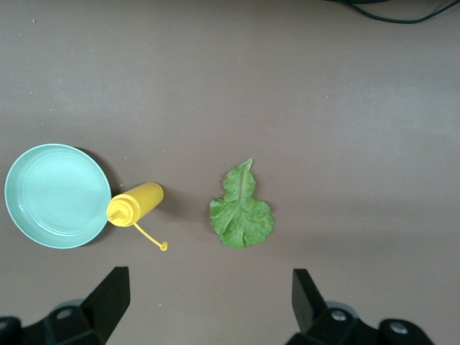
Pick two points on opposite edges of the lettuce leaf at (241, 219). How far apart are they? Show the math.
Physical size ≈ 14.2 cm
Edge pixels: (225, 176), (251, 244)
Size in pixels = √((251 - 225)² + (244 - 176)²) = 73 px
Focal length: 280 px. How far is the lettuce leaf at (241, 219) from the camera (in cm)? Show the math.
Distance from the camera = focal length × physical size / size in pixels = 280 × 14.2 / 73 = 54.5 cm
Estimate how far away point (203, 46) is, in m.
0.497
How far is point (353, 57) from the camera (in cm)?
49.7
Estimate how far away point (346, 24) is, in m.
0.490
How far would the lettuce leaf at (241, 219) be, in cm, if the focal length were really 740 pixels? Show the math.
Distance from the camera = focal length × physical size / size in pixels = 740 × 14.2 / 73 = 143.9 cm
